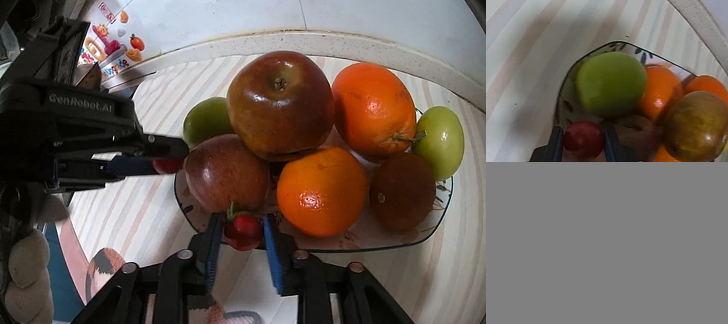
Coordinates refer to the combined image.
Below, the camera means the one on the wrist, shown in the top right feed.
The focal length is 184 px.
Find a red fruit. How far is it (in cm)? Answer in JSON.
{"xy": [582, 140], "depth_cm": 11.1}
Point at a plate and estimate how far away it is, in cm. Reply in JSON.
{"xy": [564, 95], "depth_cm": 15.0}
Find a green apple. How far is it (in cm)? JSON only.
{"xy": [610, 85], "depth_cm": 12.9}
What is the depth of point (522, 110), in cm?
16.2
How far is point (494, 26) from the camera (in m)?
0.16
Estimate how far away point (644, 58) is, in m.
0.19
